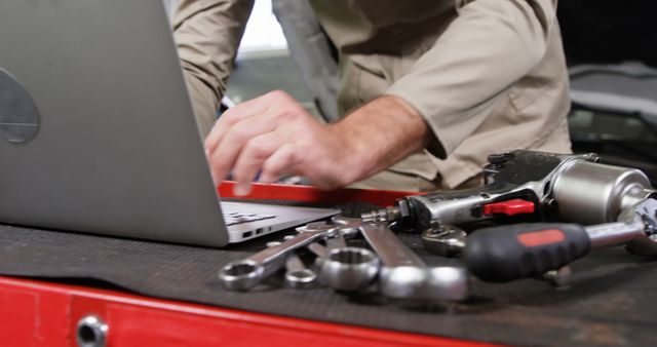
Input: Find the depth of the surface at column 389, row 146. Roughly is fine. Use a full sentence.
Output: The estimated depth of the surface at column 389, row 146 from the camera is 76 centimeters.
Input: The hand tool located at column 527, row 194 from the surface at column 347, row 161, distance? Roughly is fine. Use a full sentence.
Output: As the crow flies, the hand tool located at column 527, row 194 to the surface at column 347, row 161 is 15 centimeters.
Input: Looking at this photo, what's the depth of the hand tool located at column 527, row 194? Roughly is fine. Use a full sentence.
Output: The camera is separated from the hand tool located at column 527, row 194 by 74 centimeters.
